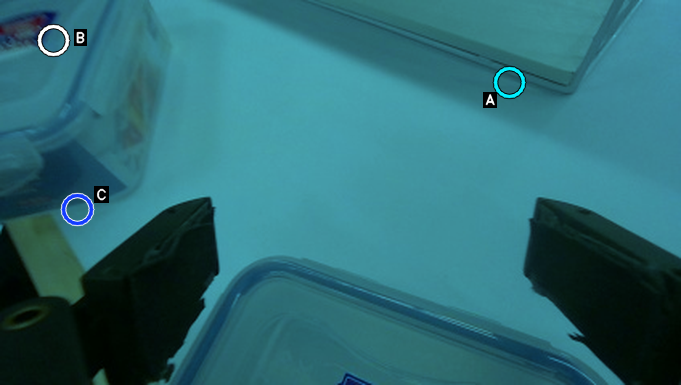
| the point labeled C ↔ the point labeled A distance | 29.5cm |
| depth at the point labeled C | 22.3cm |
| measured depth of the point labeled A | 23.2cm |
